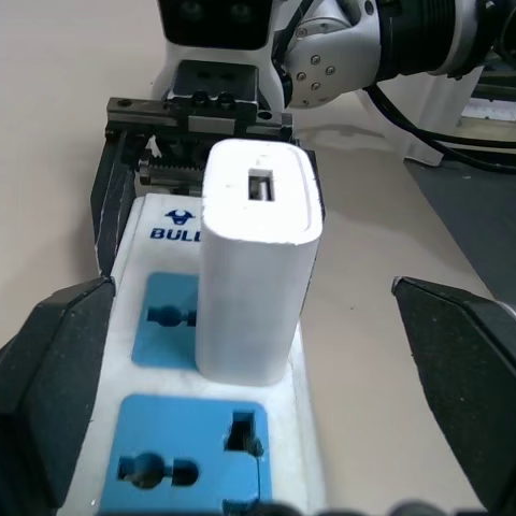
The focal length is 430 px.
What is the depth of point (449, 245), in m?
0.218
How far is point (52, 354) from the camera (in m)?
0.068
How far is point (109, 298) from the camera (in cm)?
10.7
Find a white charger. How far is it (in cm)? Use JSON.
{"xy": [256, 275], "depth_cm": 9.1}
